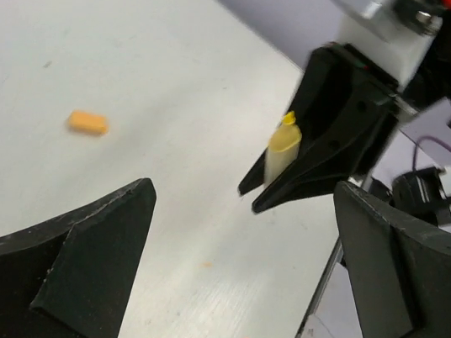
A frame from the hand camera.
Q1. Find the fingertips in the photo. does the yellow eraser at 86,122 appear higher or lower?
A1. higher

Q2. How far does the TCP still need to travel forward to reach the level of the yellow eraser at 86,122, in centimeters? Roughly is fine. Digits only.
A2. 20

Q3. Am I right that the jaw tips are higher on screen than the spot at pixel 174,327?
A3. yes

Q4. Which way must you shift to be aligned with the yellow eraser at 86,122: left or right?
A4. left

